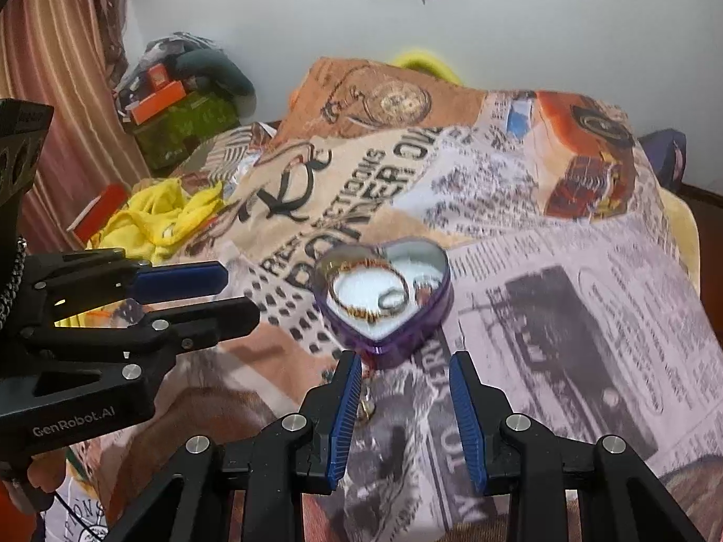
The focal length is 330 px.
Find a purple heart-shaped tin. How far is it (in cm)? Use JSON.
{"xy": [411, 337], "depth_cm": 20.4}
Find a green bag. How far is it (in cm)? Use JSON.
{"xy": [181, 113], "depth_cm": 110.5}
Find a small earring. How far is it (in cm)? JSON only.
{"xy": [367, 407], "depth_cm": 18.5}
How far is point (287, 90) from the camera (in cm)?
136.2
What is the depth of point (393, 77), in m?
0.572
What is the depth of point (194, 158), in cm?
96.1
